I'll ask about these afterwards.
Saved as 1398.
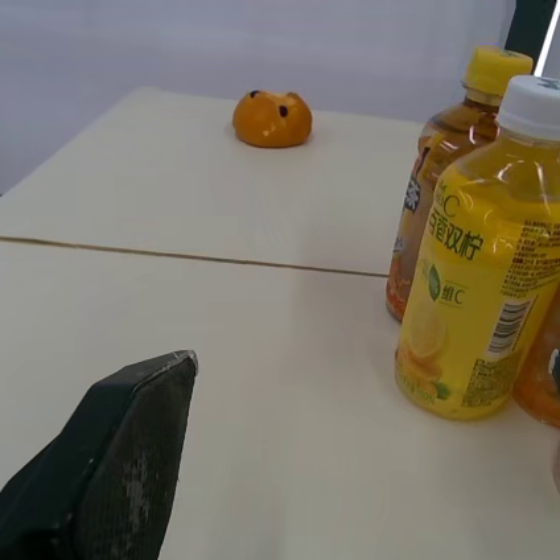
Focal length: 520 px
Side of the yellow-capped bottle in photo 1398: right.
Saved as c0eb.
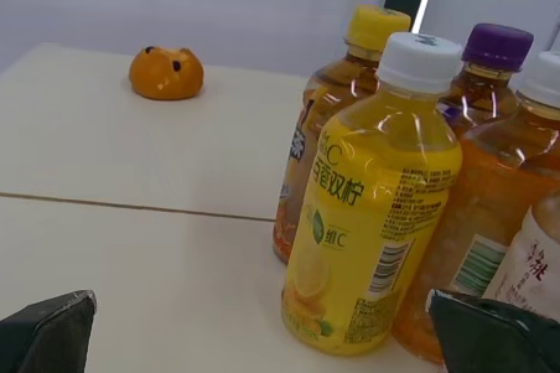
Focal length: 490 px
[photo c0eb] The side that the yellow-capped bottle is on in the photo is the right.
